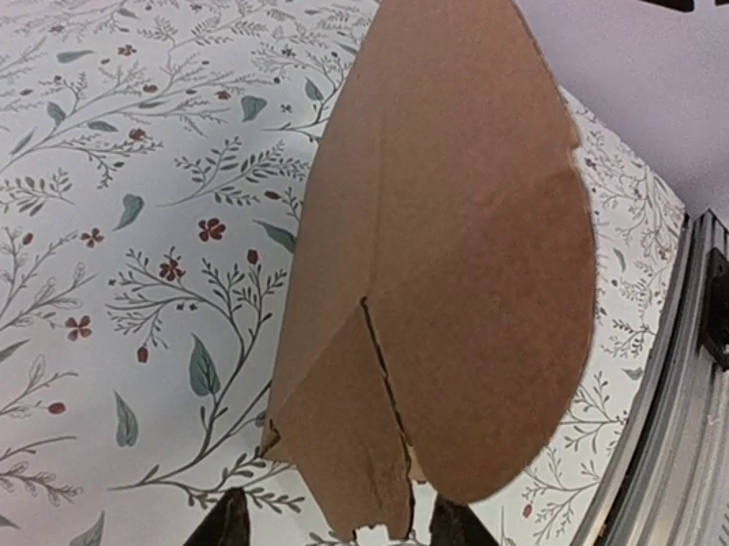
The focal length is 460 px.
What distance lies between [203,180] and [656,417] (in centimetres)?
36.9

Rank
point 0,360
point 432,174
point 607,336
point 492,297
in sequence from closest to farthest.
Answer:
point 492,297 < point 432,174 < point 0,360 < point 607,336

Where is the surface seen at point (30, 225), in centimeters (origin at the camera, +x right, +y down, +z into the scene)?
(-18.6, -2.7, 21.3)

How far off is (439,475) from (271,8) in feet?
1.58

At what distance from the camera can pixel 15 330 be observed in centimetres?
18.1

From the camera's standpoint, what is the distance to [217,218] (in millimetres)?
260

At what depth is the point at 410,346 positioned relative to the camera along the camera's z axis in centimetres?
7.8

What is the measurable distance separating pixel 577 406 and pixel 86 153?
0.36 meters

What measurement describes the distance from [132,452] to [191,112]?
232mm

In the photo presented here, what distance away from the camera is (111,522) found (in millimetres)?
156

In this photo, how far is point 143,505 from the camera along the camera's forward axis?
0.544 ft

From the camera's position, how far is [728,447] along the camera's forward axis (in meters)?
0.31

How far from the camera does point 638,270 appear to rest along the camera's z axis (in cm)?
39.3

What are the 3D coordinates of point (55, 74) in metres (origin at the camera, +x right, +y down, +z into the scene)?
(-0.234, -0.153, 0.277)

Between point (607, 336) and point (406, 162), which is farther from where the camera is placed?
point (607, 336)

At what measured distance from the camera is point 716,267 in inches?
18.12

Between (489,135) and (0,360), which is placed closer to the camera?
(489,135)

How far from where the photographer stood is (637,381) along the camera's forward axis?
0.31 m

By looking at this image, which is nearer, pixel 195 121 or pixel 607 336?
pixel 195 121

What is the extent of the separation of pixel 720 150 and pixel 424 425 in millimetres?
692

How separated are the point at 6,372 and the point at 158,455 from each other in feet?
0.28

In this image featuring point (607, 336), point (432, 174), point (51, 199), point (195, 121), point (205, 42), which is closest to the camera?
point (432, 174)

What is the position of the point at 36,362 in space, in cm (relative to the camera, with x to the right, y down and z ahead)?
(-15.4, 4.3, 17.9)
